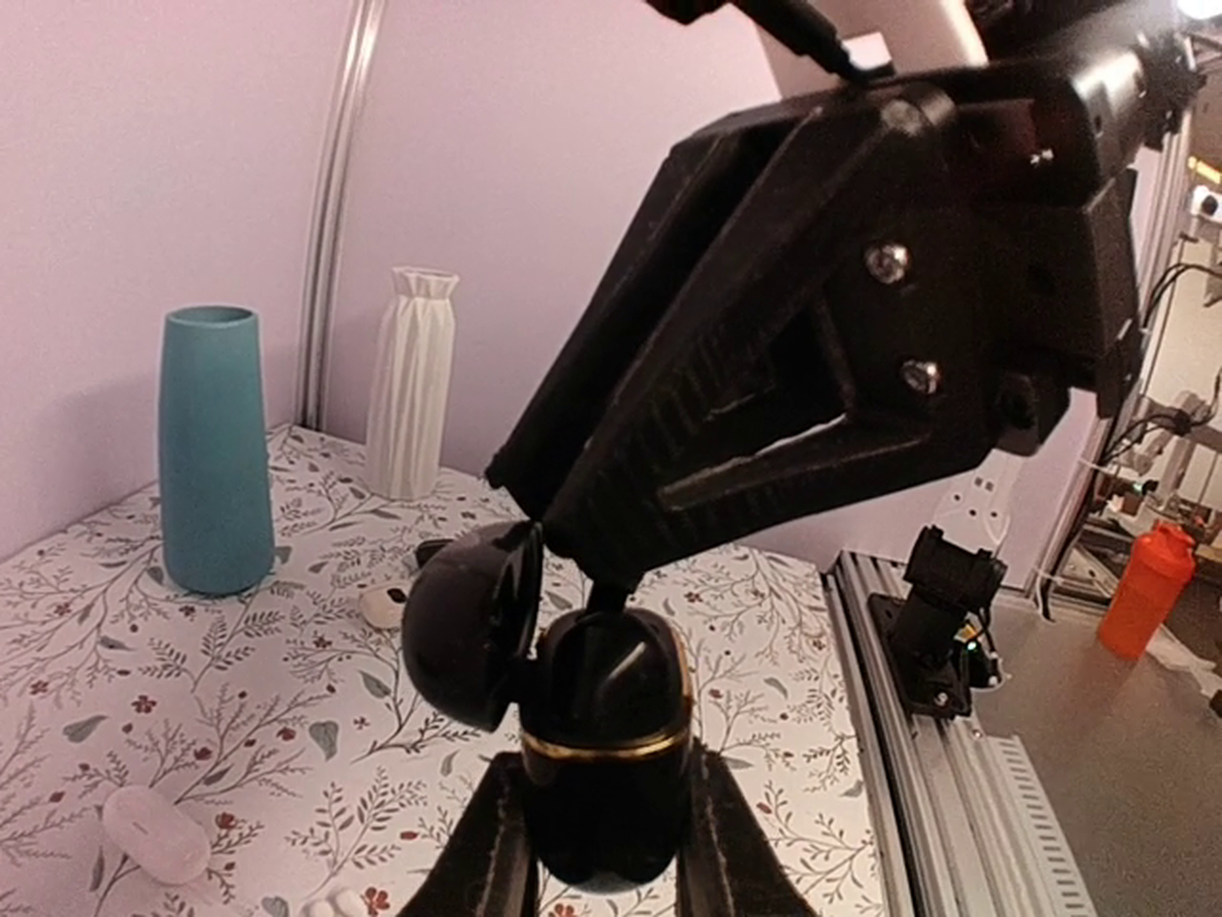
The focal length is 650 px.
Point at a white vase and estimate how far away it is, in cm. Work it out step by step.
Location: (409, 392)
Edge pixels: (372, 379), (448, 389)
Span in the image = √((448 − 372)² + (389 − 379)²) = 77 px
Real span ≈ 8.0 cm
Depth = focal length × real span / span in the image = 650 × 8.0 / 77 = 67.5 cm
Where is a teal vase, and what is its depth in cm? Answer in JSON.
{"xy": [218, 533], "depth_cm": 42.8}
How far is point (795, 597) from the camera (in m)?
0.648
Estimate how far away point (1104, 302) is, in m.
0.080
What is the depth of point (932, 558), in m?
0.515
